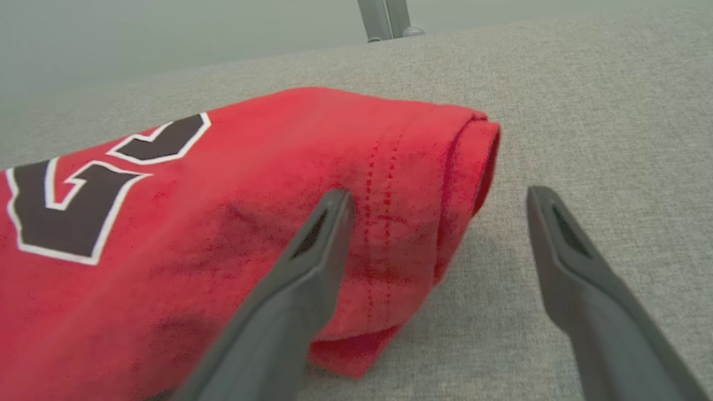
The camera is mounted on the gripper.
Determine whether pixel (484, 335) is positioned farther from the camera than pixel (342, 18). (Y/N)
N

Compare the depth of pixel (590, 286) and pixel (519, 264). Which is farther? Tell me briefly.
Pixel (519, 264) is the farther one.

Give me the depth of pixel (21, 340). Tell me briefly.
Roughly 15.3 cm.

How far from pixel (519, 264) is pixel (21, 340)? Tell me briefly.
The distance is about 17.0 cm.

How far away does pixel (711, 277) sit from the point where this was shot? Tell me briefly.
It's 14.3 cm away.

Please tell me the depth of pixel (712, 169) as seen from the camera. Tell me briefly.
Close to 17.3 cm.

